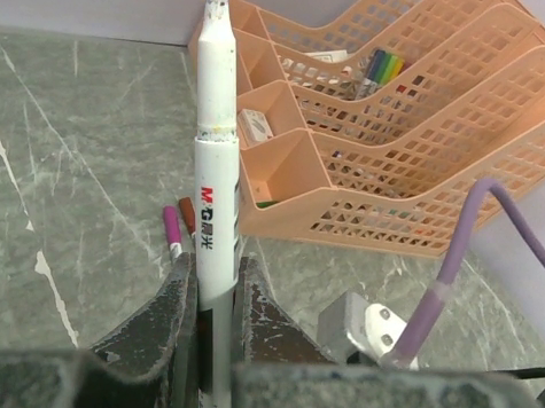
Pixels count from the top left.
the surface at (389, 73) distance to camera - 68.5 cm
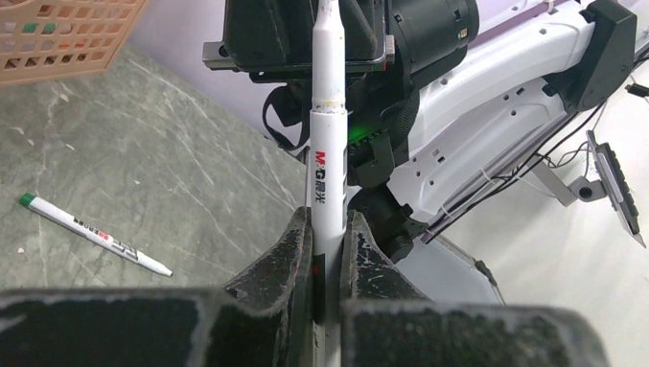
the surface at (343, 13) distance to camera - 12.9 cm
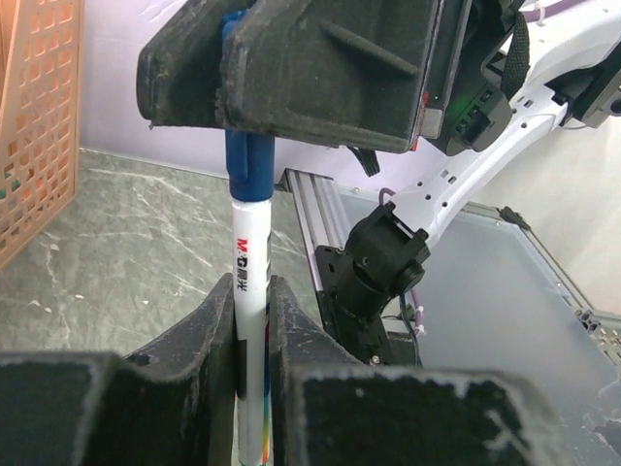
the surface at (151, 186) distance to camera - 58.0 cm
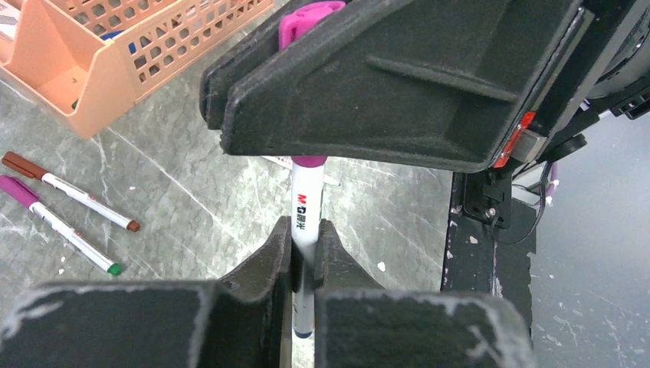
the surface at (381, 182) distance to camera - 40.8 cm
